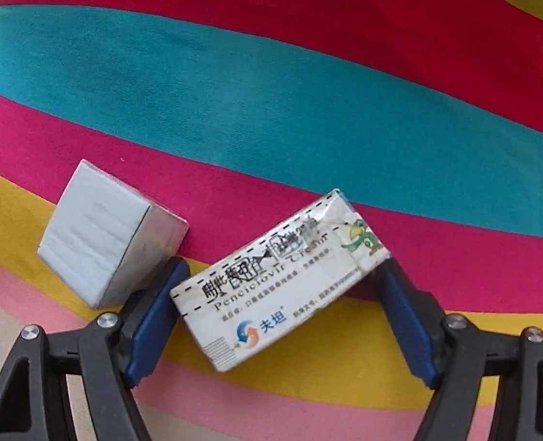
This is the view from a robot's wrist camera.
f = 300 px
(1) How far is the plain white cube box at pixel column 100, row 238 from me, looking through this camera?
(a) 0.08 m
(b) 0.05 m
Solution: a
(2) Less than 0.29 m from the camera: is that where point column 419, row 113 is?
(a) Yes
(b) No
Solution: a
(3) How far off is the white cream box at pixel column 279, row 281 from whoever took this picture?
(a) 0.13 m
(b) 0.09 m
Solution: b
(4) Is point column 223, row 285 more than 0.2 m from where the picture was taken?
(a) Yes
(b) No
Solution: b
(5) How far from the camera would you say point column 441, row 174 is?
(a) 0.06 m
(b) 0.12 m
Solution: b
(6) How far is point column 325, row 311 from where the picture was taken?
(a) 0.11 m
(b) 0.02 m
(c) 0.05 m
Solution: a
